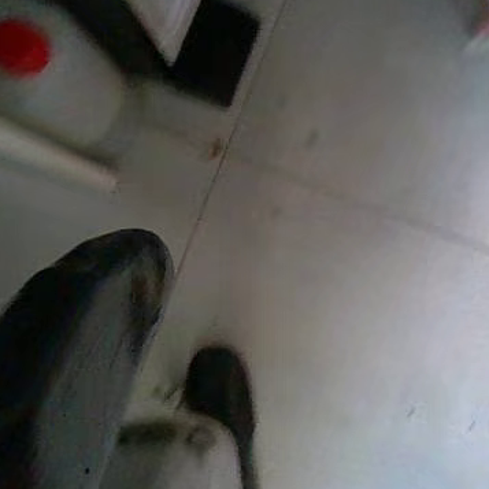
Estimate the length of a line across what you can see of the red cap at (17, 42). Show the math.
Real span: about 4.8 cm
Edge pixels: (17, 18), (17, 77)
Span in pixels = 77 - 18 = 59 px
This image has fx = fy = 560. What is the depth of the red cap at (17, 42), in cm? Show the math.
Distance = focal length * real span / span in pixels = 560 * 4.8 / 59 = 45.6 cm
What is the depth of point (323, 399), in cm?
64.5
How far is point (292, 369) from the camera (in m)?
0.649
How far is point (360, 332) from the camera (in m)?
0.647
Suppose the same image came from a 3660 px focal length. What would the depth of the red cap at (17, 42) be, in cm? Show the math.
Distance = focal length * real span / span in pixels = 3660 * 4.8 / 59 = 297.8 cm
